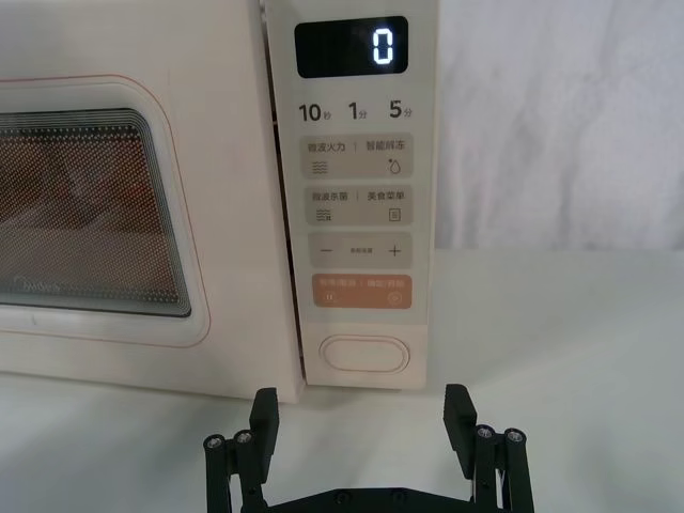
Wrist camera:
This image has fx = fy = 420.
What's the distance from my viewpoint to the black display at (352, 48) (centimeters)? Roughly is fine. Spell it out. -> nineteen centimetres
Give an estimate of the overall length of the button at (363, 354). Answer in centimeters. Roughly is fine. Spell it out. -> six centimetres
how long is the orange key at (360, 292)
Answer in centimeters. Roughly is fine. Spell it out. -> six centimetres
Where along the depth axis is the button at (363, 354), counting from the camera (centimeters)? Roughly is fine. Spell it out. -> twenty-seven centimetres
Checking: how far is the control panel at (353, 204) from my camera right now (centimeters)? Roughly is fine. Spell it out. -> twenty-three centimetres
